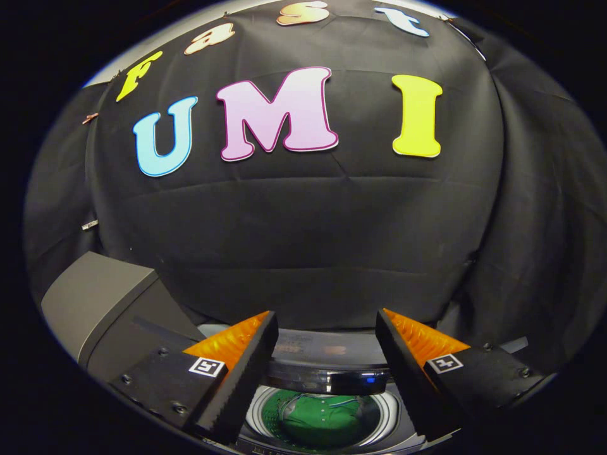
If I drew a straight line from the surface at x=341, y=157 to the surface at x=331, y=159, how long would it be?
3.0 centimetres

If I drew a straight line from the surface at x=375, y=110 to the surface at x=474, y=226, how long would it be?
60.5 centimetres

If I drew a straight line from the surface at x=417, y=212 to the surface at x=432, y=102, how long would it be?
43.7 centimetres

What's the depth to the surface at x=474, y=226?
59.9 centimetres

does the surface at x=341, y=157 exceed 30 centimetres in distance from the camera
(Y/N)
Y

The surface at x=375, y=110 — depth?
48.7 centimetres

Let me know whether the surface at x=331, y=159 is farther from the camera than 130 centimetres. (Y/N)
N

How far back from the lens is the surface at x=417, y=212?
61.1 centimetres

